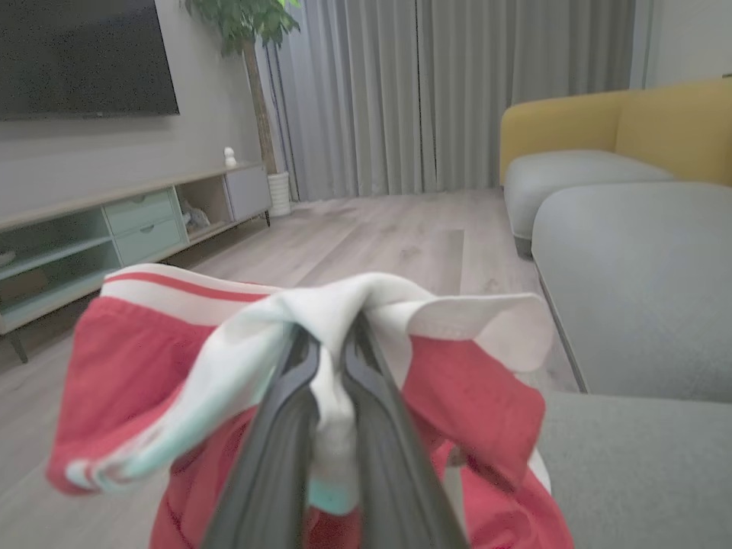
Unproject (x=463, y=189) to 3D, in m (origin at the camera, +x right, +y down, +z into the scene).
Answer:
(0.885, -0.780, 3.544)

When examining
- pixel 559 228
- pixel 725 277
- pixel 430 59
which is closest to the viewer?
pixel 725 277

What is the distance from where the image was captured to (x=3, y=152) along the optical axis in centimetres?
142.9

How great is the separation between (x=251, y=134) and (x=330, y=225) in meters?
1.209

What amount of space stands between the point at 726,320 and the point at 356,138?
346.3 centimetres

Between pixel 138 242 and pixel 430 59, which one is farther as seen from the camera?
pixel 430 59

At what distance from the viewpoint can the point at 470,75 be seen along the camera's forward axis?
324.3 centimetres

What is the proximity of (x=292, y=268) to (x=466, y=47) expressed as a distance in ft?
8.232

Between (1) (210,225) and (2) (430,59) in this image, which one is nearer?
(1) (210,225)

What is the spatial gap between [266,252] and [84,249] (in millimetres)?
965

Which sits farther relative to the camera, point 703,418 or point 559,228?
point 559,228

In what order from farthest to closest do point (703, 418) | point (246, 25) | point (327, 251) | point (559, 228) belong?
point (246, 25)
point (327, 251)
point (559, 228)
point (703, 418)

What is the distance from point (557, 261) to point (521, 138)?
1.951m

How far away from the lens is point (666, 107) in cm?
176.3

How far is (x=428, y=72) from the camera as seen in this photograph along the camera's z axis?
10.851ft

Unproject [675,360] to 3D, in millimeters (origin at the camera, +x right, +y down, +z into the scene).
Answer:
(409, 114, 511)

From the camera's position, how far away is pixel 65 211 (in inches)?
56.18

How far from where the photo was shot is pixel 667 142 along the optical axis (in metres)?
1.727

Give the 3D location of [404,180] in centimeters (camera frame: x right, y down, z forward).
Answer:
(36.5, -90.8, 367.8)

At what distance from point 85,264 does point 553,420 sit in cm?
206.9

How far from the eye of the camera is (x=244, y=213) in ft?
8.490

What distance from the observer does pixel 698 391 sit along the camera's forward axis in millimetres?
478

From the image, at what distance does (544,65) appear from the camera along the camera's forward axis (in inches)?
122.40
